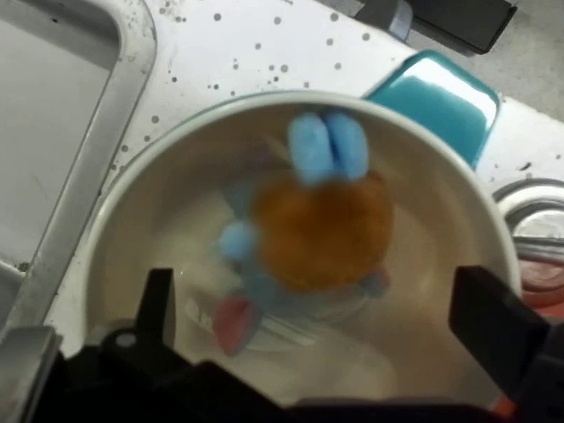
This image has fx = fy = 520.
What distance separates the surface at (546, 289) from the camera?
21.9cm
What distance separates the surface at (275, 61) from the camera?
21.1cm
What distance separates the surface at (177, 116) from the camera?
21.3cm
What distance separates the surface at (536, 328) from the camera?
12.1cm
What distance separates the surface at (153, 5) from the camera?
20.6cm
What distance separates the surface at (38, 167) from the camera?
27.9cm
